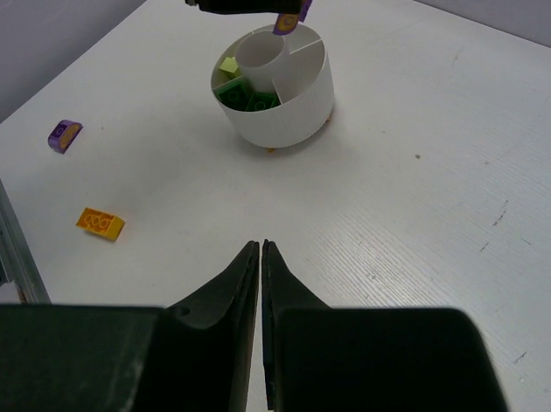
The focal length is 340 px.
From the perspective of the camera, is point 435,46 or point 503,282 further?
point 435,46

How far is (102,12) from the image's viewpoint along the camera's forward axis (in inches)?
30.10

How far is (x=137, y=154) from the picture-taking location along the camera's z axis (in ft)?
1.83

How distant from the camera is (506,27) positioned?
44.9 centimetres

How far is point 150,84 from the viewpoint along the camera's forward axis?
2.062 ft

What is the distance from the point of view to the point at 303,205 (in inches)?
16.83

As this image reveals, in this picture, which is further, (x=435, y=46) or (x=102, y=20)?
(x=102, y=20)

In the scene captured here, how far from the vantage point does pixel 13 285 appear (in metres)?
0.51

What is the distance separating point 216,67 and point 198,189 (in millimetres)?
166

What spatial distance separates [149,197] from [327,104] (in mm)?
287

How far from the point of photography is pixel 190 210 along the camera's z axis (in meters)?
0.48

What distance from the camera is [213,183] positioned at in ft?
1.59

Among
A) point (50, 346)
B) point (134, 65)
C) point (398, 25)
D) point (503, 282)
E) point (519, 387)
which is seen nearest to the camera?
point (50, 346)

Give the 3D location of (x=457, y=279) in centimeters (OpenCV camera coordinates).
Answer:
(18.3, 7.4, 34.0)

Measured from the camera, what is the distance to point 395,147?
425 millimetres

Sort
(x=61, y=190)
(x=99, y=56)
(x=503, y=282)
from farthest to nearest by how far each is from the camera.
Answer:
(x=99, y=56), (x=61, y=190), (x=503, y=282)

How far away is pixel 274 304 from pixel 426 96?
1.459 feet

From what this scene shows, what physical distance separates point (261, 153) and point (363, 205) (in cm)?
16.3

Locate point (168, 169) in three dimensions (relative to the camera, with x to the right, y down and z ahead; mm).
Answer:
(-163, -55, 522)

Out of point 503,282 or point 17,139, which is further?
point 17,139

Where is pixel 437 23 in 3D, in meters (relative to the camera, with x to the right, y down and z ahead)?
(0.234, -0.264, 0.491)

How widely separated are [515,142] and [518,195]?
0.07 meters

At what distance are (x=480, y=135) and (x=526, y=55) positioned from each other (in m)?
0.13
